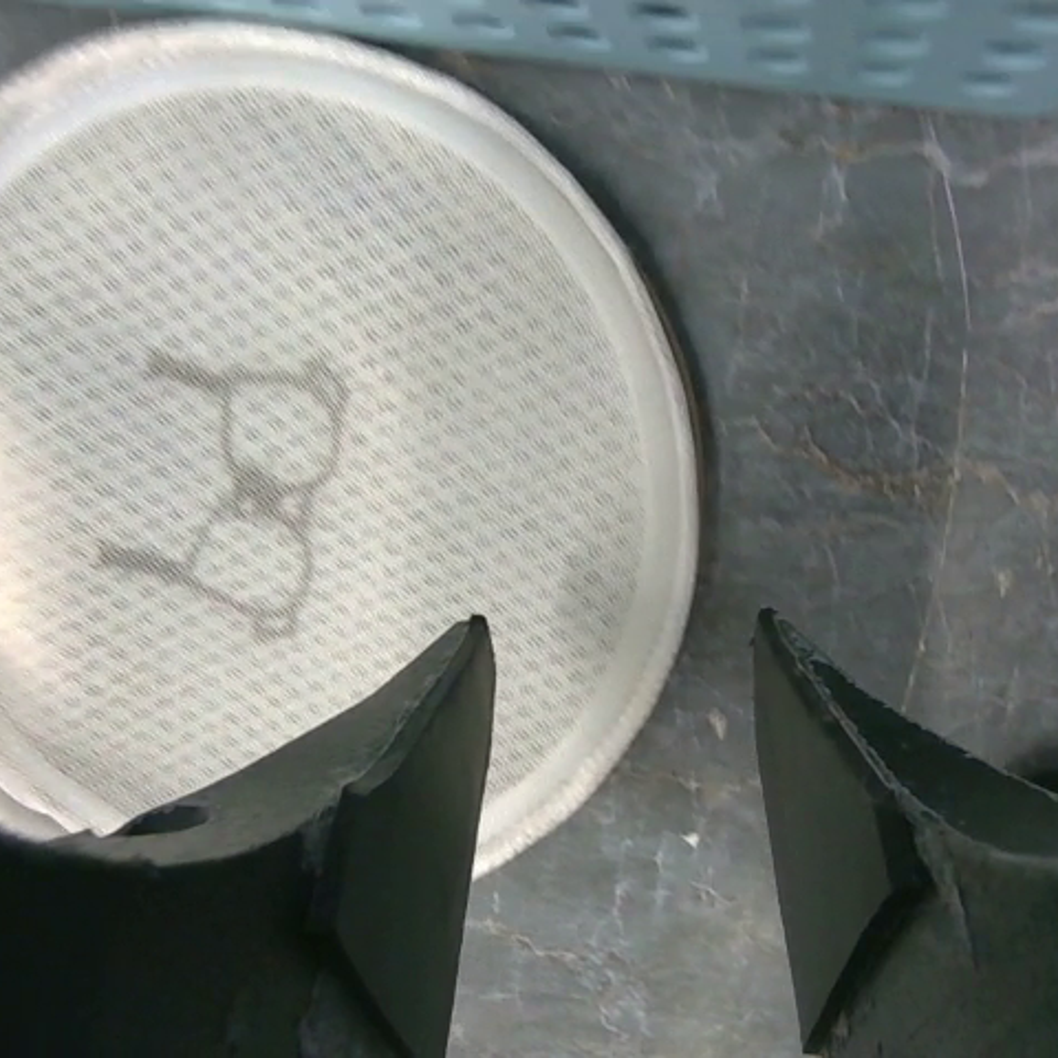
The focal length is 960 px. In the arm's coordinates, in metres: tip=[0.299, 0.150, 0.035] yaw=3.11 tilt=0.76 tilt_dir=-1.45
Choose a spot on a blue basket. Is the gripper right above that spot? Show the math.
Blue basket: at (997, 56)
Going straight down, the gripper lands at: (640, 609)
Gap right in the picture ≈ 0.049 m
Gap up in the picture ≈ 0.081 m
Picture right, in the arm's axes = (cos(yaw), sin(yaw)) = (cos(3.11), sin(3.11)) = (-1.000, 0.032)
Picture up, in the arm's axes = (-sin(yaw), cos(yaw)) = (-0.032, -1.000)
Move = gap right × picture right + gap up × picture up = 0.049 × (-1.000, 0.032) + 0.081 × (-0.032, -1.000) = (-0.052, -0.079) m
Target = tip + move = (0.299, 0.150) + (-0.052, -0.079) = (0.247, 0.071) m
Length of the move = √((-0.052)² + (-0.079)²) = 0.095 m
Lined up (within 0.02 m)? 0.095 ≥ 0.02, so no
